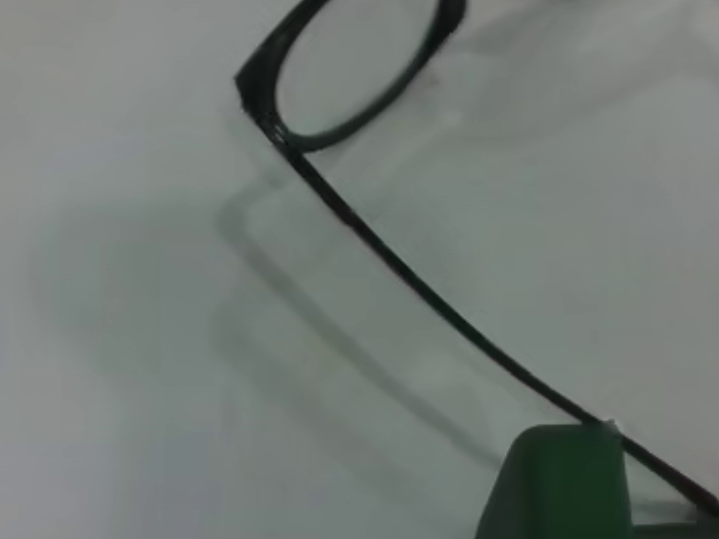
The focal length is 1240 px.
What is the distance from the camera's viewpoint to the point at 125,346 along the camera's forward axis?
316mm

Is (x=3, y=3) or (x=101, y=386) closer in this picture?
(x=101, y=386)

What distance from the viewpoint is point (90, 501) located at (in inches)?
11.72

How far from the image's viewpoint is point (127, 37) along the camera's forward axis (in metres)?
0.363

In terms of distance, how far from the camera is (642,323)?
11.84 inches

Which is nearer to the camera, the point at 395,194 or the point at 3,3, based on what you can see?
the point at 395,194

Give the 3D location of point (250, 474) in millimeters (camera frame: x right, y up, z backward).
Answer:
(-26, -49, -296)

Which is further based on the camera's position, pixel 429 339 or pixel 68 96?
pixel 68 96

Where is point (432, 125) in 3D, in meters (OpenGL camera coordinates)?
(0.019, 0.038, -0.335)

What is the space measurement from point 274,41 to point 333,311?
0.068m

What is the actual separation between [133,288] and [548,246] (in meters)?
0.107

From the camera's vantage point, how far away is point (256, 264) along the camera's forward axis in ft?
1.058

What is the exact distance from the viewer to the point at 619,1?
34.5 cm

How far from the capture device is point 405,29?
0.351 metres

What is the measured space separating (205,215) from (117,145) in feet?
0.117

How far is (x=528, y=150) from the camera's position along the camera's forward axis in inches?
12.90

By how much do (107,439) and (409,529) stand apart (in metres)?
0.079

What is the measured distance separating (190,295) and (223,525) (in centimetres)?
6.3

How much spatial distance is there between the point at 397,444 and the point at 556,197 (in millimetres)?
77

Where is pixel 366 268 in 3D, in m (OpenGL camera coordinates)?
(0.002, 0.000, -0.317)

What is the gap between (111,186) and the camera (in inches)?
13.38
